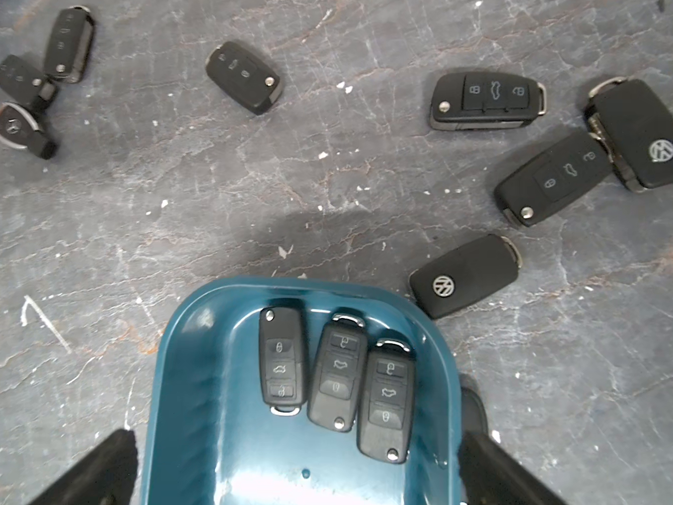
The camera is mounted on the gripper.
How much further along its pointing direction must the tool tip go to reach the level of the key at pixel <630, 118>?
~0.153 m
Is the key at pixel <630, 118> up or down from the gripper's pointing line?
up
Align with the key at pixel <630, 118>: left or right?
right
